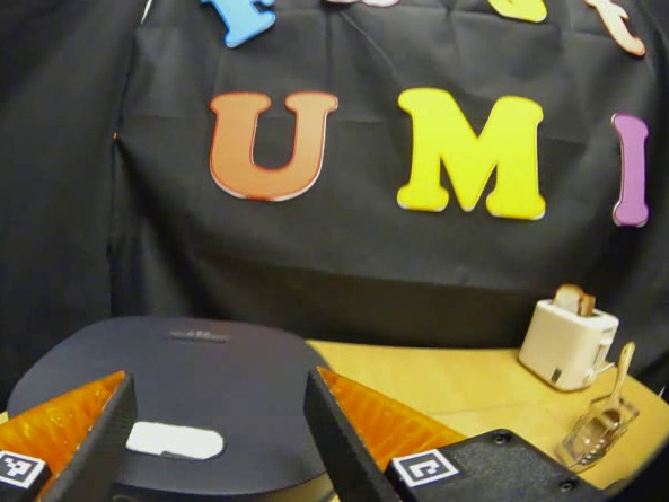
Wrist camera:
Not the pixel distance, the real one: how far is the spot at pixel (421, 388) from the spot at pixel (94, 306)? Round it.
Just about 84 cm.
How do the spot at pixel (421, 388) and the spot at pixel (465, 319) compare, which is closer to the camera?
The spot at pixel (421, 388), it seems.
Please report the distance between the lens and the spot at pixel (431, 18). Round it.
Roughly 65 cm.
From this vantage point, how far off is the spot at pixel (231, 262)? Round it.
Looks like 75 cm.
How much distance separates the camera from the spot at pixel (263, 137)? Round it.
76 cm from the camera.
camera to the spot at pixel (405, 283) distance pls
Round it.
That's 72 cm.
